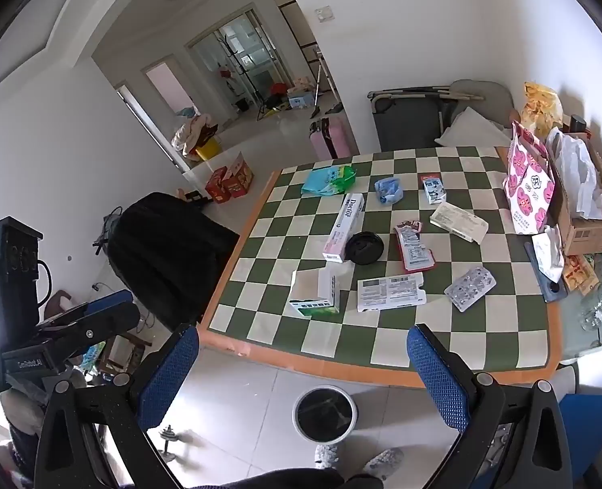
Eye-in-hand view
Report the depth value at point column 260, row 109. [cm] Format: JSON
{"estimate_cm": 404.5}
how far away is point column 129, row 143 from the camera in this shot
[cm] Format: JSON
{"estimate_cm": 199.0}
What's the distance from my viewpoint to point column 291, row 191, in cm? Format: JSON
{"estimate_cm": 87.0}
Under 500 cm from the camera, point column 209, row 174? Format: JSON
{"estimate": true}
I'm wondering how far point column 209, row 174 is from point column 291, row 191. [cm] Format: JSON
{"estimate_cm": 289.1}
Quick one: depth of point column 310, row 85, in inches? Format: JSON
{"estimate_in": 140.7}
